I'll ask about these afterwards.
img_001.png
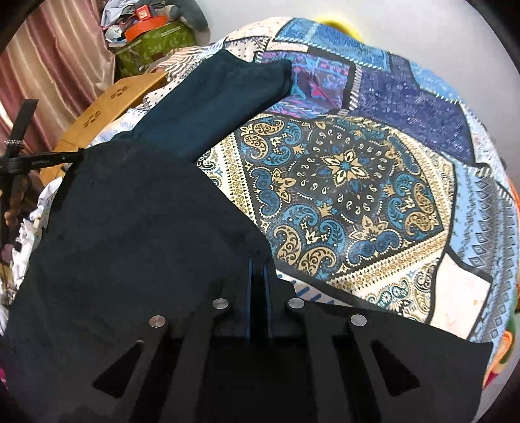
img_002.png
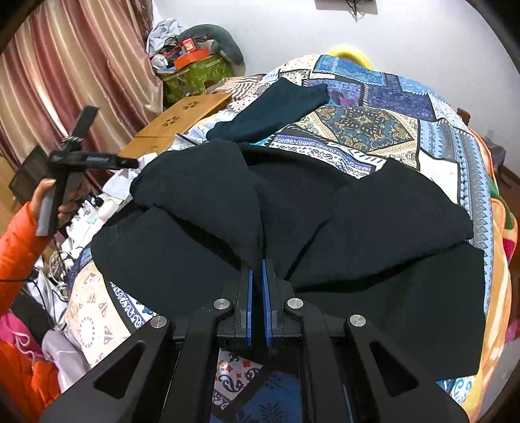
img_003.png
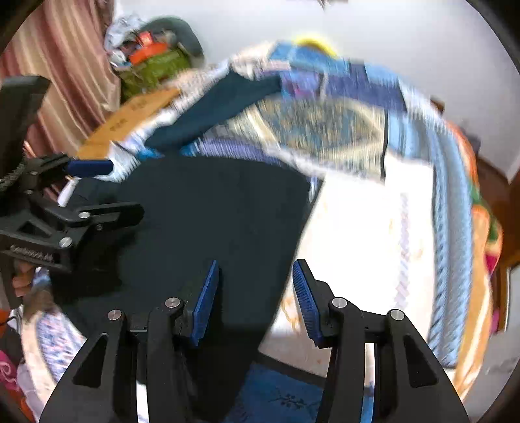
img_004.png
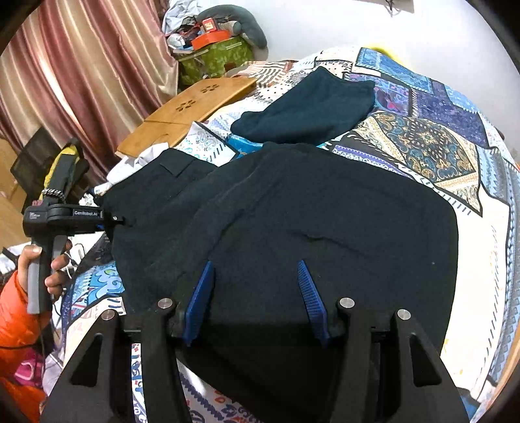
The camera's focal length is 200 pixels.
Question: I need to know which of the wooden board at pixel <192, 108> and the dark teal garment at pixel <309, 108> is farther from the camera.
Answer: The wooden board

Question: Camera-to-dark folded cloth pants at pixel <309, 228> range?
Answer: 14.2 centimetres

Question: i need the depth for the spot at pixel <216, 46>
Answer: 101.4 centimetres

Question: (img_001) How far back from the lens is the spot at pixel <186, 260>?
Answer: 12.7 centimetres

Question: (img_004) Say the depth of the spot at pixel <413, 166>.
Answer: 20.5 centimetres

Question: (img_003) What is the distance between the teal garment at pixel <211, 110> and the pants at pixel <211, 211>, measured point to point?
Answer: 32.5 centimetres

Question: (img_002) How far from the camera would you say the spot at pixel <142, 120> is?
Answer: 141.1 centimetres

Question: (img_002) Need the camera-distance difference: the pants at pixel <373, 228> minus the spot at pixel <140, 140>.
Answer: -56.5 centimetres

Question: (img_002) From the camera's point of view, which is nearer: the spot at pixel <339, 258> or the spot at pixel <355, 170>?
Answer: The spot at pixel <339, 258>

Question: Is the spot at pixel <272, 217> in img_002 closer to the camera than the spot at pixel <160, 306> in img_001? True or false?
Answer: False

